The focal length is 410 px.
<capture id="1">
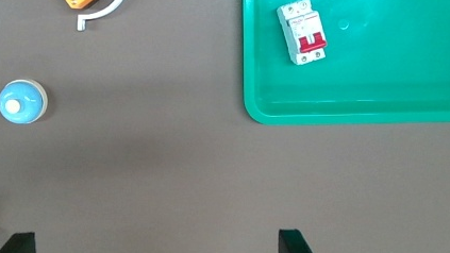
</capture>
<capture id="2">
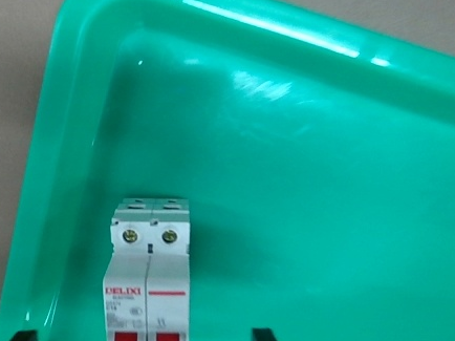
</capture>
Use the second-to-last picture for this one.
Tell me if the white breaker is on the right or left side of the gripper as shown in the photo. Right.
